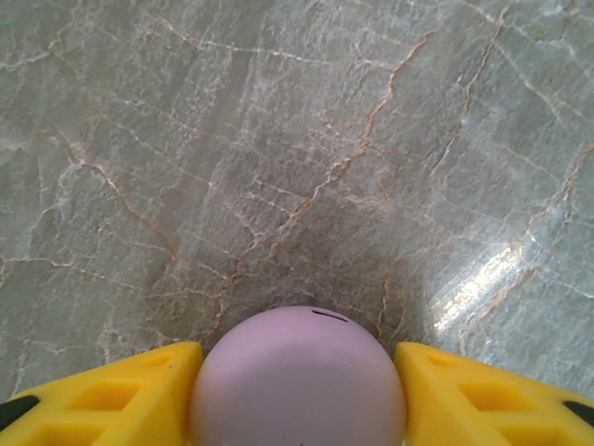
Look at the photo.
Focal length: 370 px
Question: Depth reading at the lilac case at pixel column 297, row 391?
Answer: 7.4 centimetres.

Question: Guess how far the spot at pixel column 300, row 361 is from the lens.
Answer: 7.4 centimetres.

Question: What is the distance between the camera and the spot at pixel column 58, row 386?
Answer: 6.7 centimetres.

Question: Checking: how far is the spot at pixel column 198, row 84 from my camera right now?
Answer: 8.7 centimetres.

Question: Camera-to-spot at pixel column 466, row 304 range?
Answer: 9.6 centimetres.

